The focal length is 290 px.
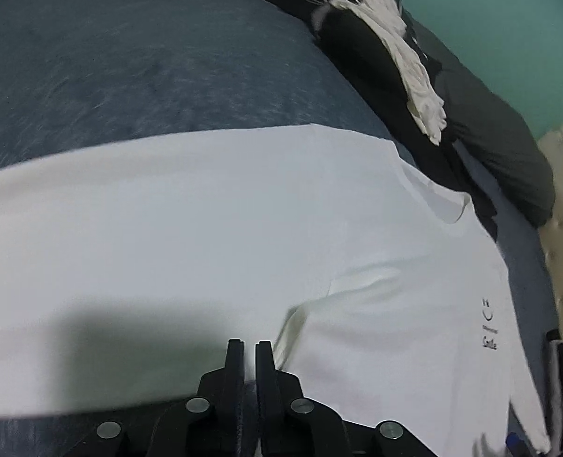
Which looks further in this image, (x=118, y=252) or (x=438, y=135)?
(x=438, y=135)

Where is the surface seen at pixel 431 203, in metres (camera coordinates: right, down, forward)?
(0.198, -0.039, 0.347)

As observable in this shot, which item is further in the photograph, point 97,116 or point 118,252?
point 97,116

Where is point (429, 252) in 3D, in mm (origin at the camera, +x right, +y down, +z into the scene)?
(162, 21, 286)

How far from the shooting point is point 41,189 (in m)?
0.117

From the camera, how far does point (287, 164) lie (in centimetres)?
22.2

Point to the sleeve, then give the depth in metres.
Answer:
(60, 252), 0.110 metres

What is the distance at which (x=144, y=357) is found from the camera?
4.40 inches

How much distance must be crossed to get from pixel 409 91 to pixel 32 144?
50.7 centimetres

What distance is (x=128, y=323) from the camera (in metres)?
0.115

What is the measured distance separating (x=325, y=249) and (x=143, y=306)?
0.126 metres

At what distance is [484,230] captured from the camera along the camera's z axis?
414mm

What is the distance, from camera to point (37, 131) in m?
0.131

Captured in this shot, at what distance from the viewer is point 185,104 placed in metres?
0.207

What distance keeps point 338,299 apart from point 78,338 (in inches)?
6.04

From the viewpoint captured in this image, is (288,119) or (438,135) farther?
(438,135)

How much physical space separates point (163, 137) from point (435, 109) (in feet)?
1.567

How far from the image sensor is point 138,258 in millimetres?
132
